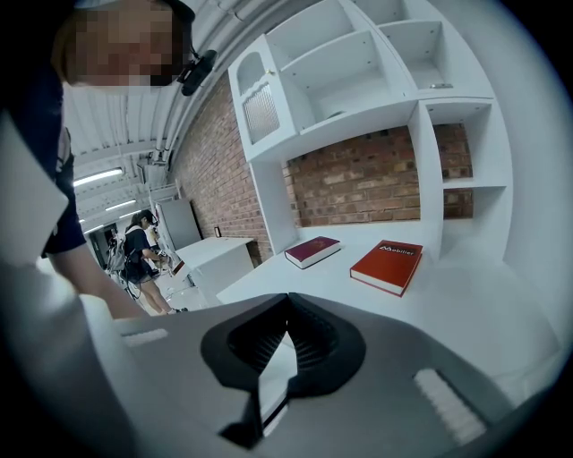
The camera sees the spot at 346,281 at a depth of 40 centimeters.
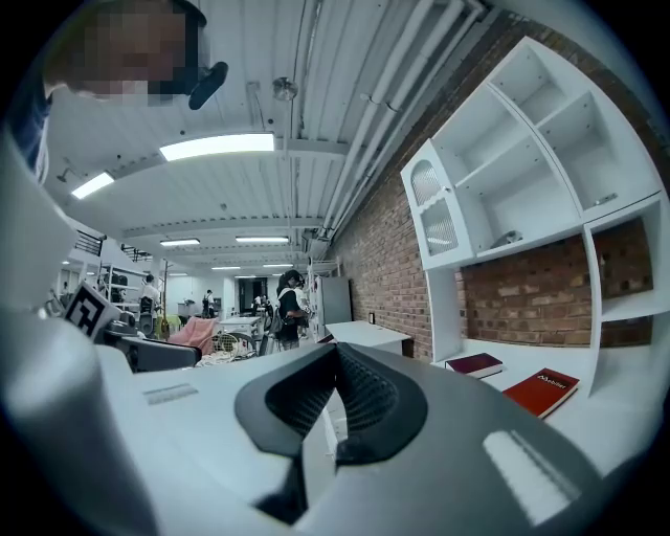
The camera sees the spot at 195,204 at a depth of 212 centimeters.
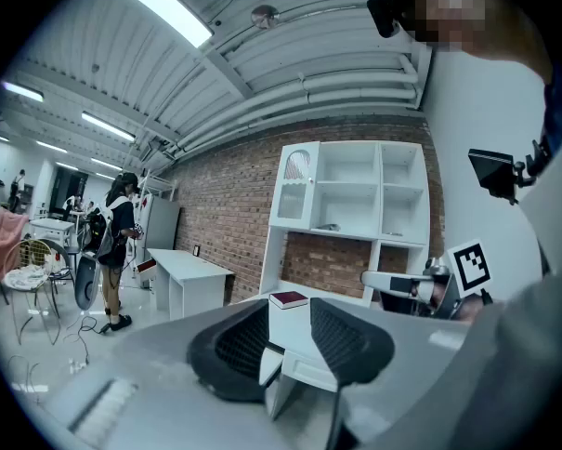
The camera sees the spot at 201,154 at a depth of 218 centimeters.
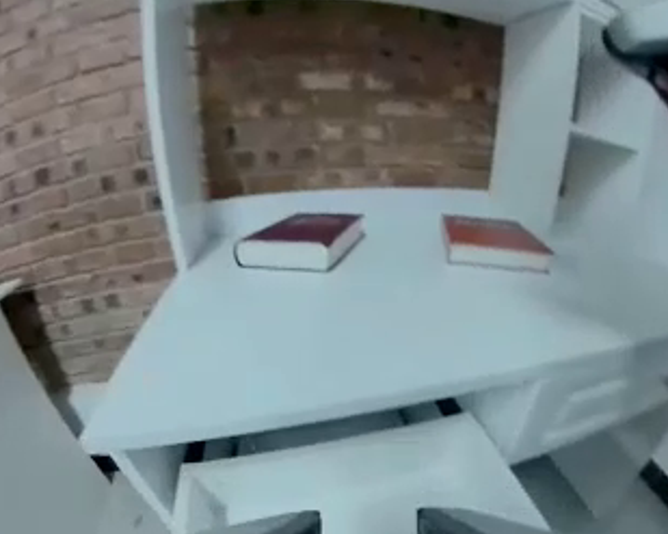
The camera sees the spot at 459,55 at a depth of 76 centimeters.
